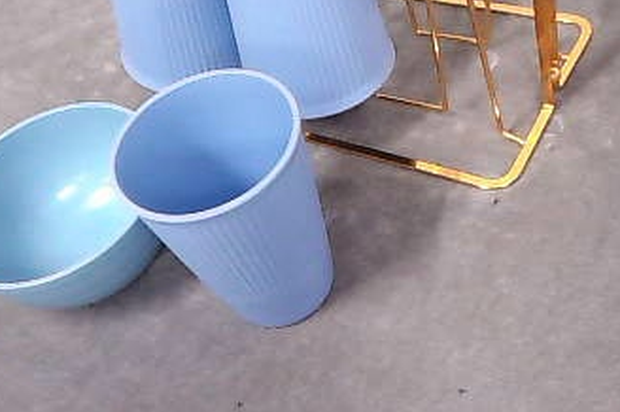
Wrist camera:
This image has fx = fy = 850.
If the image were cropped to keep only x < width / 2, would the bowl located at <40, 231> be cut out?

No

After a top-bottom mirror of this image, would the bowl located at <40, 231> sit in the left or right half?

Left

